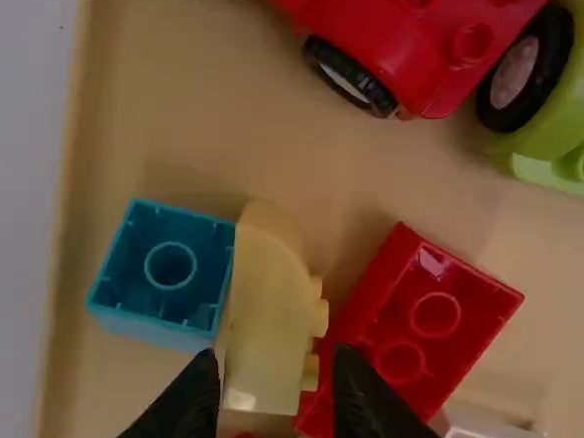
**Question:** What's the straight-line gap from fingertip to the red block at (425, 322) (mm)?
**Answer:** 43 mm

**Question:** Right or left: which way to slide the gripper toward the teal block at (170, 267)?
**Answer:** left

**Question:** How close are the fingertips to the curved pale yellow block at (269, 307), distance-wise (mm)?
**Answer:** 16 mm

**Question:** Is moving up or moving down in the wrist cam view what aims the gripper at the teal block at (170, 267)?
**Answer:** up

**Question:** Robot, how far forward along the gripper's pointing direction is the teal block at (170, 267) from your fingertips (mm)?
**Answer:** 21 mm

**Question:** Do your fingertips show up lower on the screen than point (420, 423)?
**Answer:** no

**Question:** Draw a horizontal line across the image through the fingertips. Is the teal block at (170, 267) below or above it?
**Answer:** above

